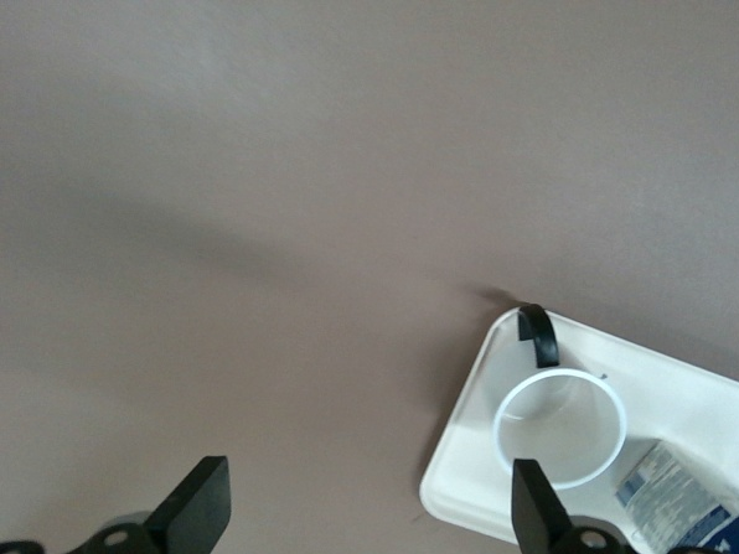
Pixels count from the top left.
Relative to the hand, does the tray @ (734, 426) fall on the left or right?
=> right
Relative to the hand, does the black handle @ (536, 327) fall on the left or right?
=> right
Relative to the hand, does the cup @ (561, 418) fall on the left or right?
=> right
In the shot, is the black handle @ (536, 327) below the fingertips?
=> no
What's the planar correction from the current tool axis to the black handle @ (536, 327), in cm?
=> 10cm right and 3cm up
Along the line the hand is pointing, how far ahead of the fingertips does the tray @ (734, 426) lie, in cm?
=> ~26cm
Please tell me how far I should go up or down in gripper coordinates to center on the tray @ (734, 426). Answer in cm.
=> 7cm down
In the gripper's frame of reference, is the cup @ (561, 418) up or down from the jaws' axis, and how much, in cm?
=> 6cm down
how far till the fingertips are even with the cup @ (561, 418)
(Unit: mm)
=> ~240mm
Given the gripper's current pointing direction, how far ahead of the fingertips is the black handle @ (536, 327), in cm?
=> ~17cm
